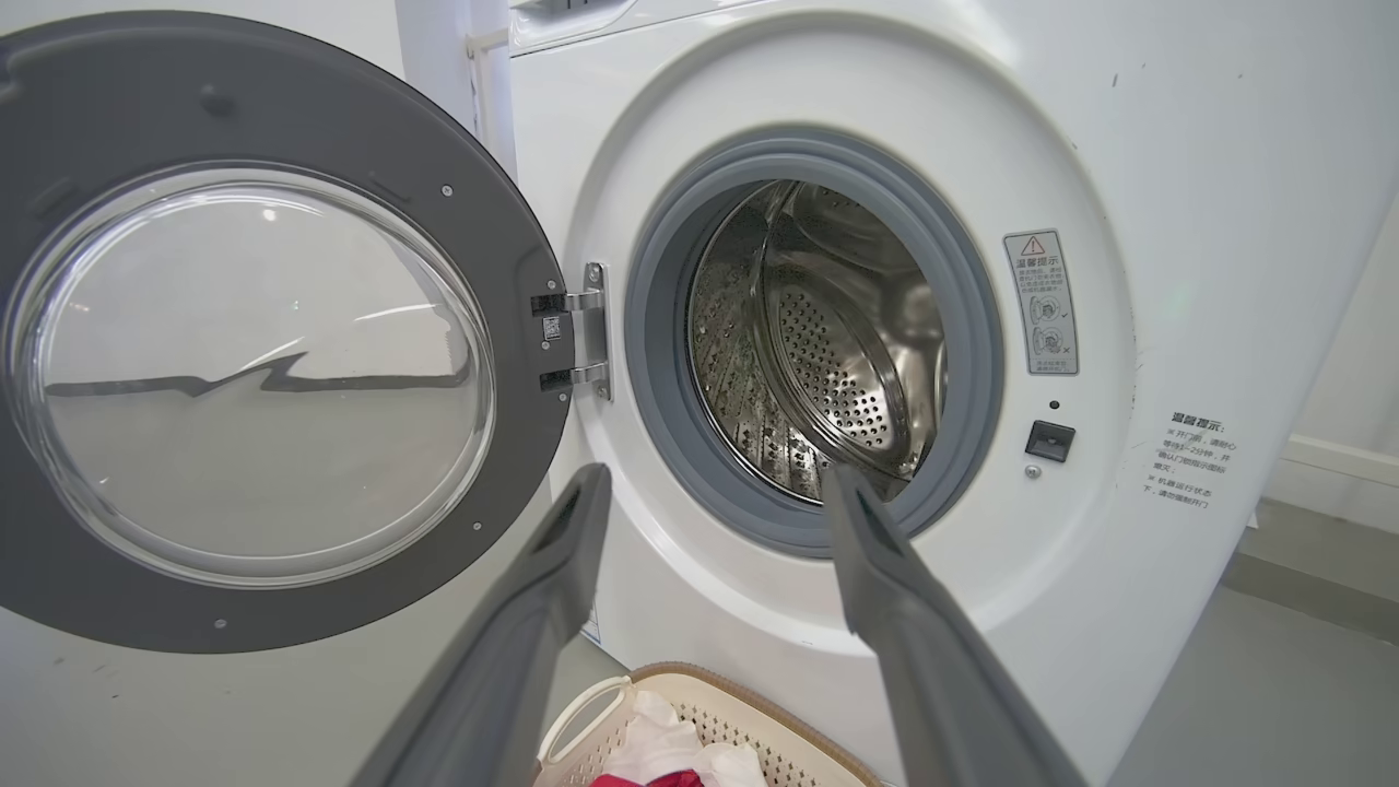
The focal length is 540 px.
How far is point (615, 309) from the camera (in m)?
0.554
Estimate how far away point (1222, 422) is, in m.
0.261
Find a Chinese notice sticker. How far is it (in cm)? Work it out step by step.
Position in the image: (1032, 247)
Endpoints: (1030, 233), (1058, 374)
Size in the image = sqrt((1058 - 1030)^2 + (374 - 233)^2) = 144 px
True size: about 8.5 cm
Depth = focal length * true size / size in the image = 540 * 8.5 / 144 = 31.9 cm
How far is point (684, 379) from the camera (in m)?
0.608
